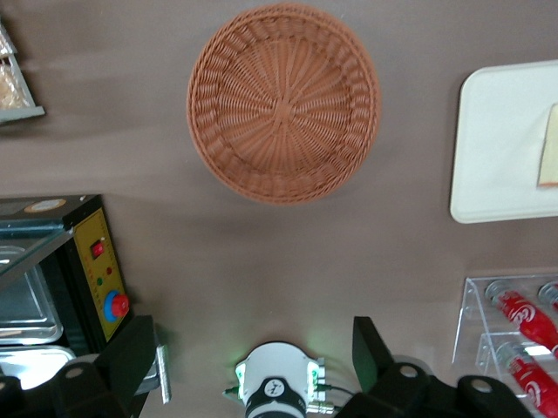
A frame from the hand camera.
What depth does the camera see the tray near (497, 148) at? Report lengths in cm. Answer: 57.6 centimetres
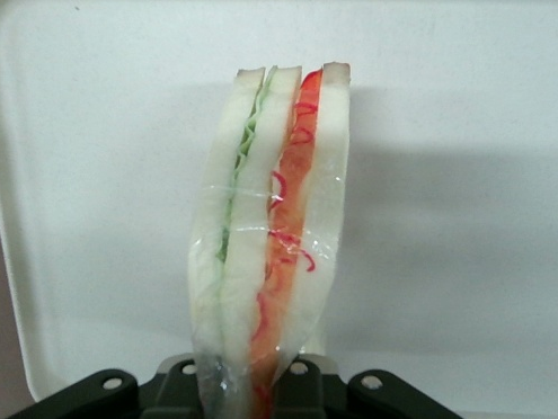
What depth does the camera see pixel (317, 105) at? Report lengths in cm. Answer: 15.0 centimetres
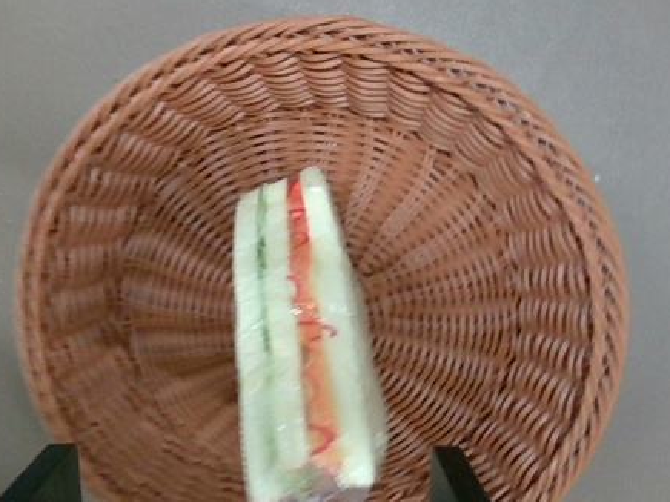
What depth does the camera see the sandwich near (300, 349) at? Report lengths in cm. Answer: 23.9 centimetres
